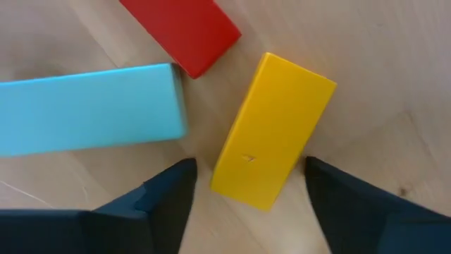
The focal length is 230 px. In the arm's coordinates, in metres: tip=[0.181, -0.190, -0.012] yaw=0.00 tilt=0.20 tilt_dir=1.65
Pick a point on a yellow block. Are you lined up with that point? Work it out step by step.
Yellow block: at (274, 130)
Spot straight below the gripper: (248, 168)
Gap right in the image ≈ 0.009 m
Gap up in the image ≈ 0.020 m
Image right, in the arm's axes = (cos(yaw), sin(yaw)) = (cos(0.00), sin(0.00)) = (1.000, 0.000)
Image up, in the arm's axes = (-sin(yaw), cos(yaw)) = (0.000, 1.000)
Move = gap right * image right + gap up * image up = 0.009 * (1.000, 0.000) + 0.020 * (0.000, 1.000) = (0.009, 0.020) m
New position = tip + move = (0.181, -0.190) + (0.009, 0.020) = (0.190, -0.170) m
Distance to move = sqrt(0.009^2 + 0.020^2) = 0.022 m
Lined up (within 0.02 m)? 0.022 >= 0.02, so no
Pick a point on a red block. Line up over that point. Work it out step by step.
Red block: at (182, 28)
Spot straight below the gripper: (248, 168)
Gap right in the image ≈ -0.027 m
Gap up in the image ≈ 0.060 m
Image right, in the arm's axes = (cos(yaw), sin(yaw)) = (cos(0.00), sin(0.00)) = (1.000, 0.000)
Image up, in the arm's axes = (-sin(yaw), cos(yaw)) = (0.000, 1.000)
Move = gap right * image right + gap up * image up = -0.027 * (1.000, 0.000) + 0.060 * (0.000, 1.000) = (-0.027, 0.060) m
New position = tip + move = (0.181, -0.190) + (-0.027, 0.060) = (0.154, -0.130) m
Distance to move = sqrt((-0.027)^2 + 0.060^2) = 0.066 m
Lined up before moving (within 0.02 m)? 0.066 >= 0.02, so no
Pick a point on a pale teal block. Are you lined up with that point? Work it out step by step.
Pale teal block: at (84, 109)
Spot straight below the gripper: (248, 168)
Gap right in the image ≈ -0.070 m
Gap up in the image ≈ 0.029 m
Image right, in the arm's axes = (cos(yaw), sin(yaw)) = (cos(0.00), sin(0.00)) = (1.000, 0.000)
Image up, in the arm's axes = (-sin(yaw), cos(yaw)) = (0.000, 1.000)
Move = gap right * image right + gap up * image up = -0.070 * (1.000, 0.000) + 0.029 * (0.000, 1.000) = (-0.070, 0.029) m
New position = tip + move = (0.181, -0.190) + (-0.070, 0.029) = (0.111, -0.161) m
Distance to move = sqrt((-0.070)^2 + 0.029^2) = 0.076 m
Lined up (within 0.02 m)? 0.076 >= 0.02, so no
